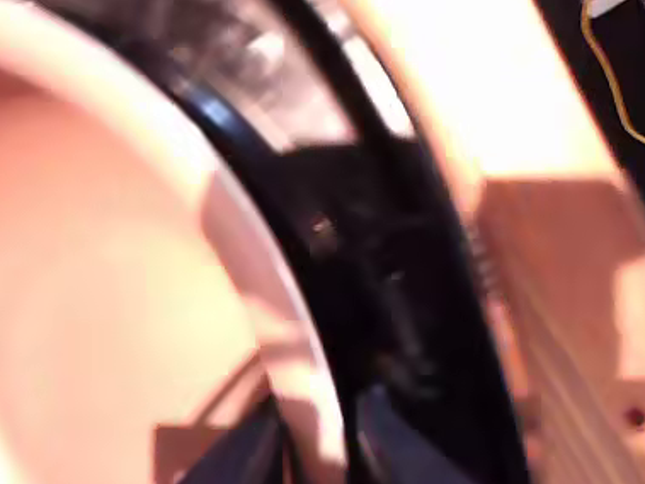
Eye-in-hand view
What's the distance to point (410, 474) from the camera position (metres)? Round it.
0.10 m.
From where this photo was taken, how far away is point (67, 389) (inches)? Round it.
7 in.
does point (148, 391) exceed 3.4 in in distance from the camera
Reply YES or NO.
YES.
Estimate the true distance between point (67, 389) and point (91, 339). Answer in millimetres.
13 mm.
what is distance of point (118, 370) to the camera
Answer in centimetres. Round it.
17 cm.
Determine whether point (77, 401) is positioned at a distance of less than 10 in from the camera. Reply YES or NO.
YES.
